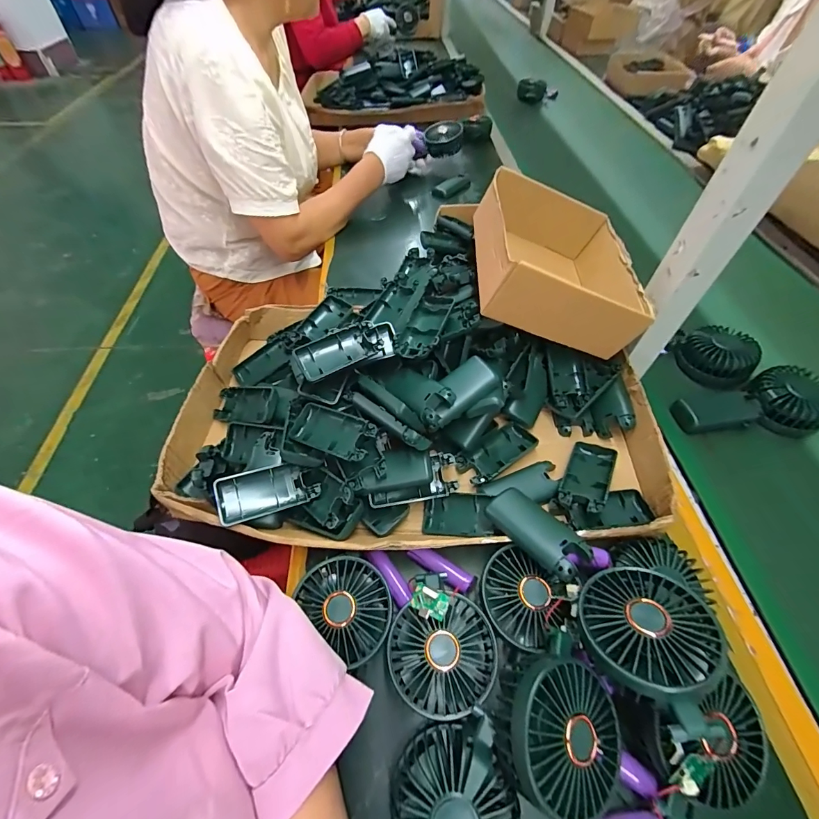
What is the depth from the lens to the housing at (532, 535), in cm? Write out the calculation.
Edge pixels: (491, 500), (578, 572)
Real span across the line of sight: about 10.1 cm
Span in pixels = sqrt((578 - 491)^2 + (572 - 500)^2) = 113 px
Focal length: about 390 px
Depth = focal length * real span / span in pixels = 390 * 10.1 / 113 = 34.9 cm
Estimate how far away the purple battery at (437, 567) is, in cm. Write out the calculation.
Edge pixels: (409, 550), (469, 590)
Real span across the line of sight: about 6.9 cm
Span in pixels = sqrt((469 - 409)^2 + (590 - 550)^2) = 72 px
Depth = focal length * real span / span in pixels = 390 * 6.9 / 72 = 37.4 cm
